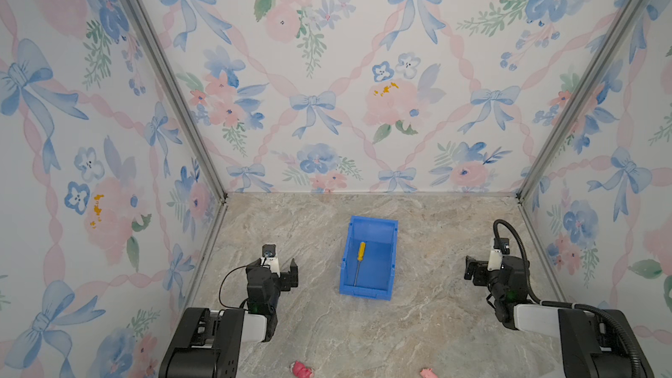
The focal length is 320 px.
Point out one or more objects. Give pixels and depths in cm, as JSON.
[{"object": "magenta pink toy", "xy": [304, 374], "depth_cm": 79.1}]
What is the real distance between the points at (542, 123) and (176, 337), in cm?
115.0
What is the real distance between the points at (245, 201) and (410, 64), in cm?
75.3
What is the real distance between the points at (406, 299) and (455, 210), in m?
0.42
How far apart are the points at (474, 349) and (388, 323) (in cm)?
24.1
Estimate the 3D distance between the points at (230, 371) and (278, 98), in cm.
78.1
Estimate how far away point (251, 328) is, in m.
0.67
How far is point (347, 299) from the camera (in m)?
0.95
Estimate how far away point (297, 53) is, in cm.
86.4
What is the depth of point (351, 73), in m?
0.91
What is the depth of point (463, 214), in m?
1.16
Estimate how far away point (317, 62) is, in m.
0.89
